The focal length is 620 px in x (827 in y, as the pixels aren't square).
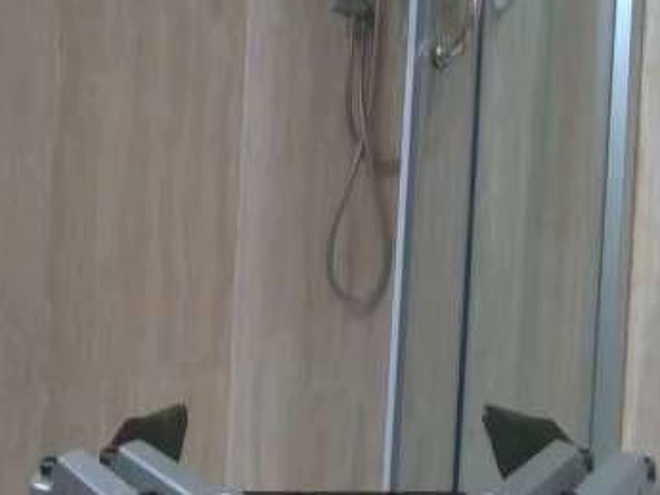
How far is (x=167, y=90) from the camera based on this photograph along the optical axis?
131.6cm

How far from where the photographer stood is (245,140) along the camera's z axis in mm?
1439

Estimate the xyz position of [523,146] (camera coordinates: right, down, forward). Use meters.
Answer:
(0.305, -0.122, 0.992)

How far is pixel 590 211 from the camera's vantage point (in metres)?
0.909

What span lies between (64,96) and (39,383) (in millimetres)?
412

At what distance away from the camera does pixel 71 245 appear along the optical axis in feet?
3.887

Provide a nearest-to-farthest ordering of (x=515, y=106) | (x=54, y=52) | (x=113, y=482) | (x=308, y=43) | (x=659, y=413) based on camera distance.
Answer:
(x=113, y=482) < (x=659, y=413) < (x=515, y=106) < (x=54, y=52) < (x=308, y=43)

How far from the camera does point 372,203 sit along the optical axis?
1188mm

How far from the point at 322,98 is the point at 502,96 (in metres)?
0.397

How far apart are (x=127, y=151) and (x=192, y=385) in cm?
41.7

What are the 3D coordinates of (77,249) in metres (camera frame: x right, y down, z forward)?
(-0.496, 0.002, 1.195)

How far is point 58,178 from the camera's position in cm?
115.8

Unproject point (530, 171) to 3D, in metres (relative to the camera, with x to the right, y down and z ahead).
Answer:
(0.313, -0.091, 0.981)

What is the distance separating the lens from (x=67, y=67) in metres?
1.159

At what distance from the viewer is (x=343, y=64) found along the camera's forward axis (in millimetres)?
1246

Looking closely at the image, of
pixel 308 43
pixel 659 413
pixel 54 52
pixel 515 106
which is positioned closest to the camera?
pixel 659 413

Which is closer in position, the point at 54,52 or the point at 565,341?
the point at 565,341

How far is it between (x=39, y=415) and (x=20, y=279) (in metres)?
0.199

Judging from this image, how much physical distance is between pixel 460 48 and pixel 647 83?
0.394 meters

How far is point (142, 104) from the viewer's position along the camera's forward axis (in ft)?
4.191

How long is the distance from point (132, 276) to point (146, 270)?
1.25 inches

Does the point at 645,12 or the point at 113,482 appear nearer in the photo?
the point at 113,482

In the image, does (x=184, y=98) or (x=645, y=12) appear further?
(x=184, y=98)
